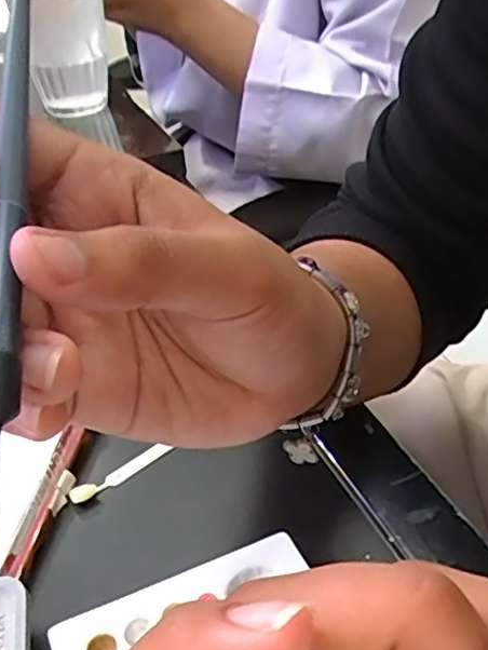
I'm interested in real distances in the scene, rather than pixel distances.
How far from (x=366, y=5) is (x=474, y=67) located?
1.075ft

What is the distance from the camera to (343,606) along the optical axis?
87mm

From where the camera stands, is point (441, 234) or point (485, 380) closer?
point (441, 234)

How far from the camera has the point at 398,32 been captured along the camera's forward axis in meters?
0.552

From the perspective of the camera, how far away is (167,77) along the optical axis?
73.8 centimetres

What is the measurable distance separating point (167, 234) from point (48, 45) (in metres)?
0.348

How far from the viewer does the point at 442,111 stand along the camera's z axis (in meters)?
0.291

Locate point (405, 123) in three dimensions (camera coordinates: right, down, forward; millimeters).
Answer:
(76, -94, 314)

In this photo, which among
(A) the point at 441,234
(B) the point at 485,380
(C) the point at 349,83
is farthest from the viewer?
(C) the point at 349,83

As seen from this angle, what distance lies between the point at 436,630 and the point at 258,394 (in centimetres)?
10.9

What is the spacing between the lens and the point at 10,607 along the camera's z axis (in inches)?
8.04

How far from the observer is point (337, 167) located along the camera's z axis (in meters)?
0.590

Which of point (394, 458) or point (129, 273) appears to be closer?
point (129, 273)

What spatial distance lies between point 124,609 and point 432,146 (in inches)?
9.22

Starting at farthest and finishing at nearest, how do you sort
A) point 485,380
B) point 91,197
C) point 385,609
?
point 485,380
point 91,197
point 385,609

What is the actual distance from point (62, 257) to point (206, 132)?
63.1cm

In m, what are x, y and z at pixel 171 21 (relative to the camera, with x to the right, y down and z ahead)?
(-0.066, -0.268, 0.585)

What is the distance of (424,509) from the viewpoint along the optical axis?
25.5 centimetres

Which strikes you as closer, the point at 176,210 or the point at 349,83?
the point at 176,210

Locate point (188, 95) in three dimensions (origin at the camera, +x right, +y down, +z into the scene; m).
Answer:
(-0.061, -0.246, 0.705)

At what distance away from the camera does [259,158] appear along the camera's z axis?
1.949ft

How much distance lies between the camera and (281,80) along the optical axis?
1.852 feet

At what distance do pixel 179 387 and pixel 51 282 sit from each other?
6.8cm
